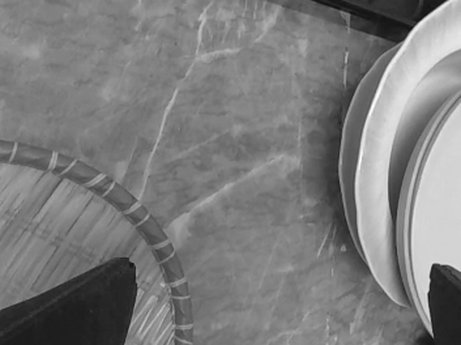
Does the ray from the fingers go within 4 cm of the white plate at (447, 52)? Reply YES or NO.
NO

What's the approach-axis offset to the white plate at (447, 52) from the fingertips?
18.2 cm

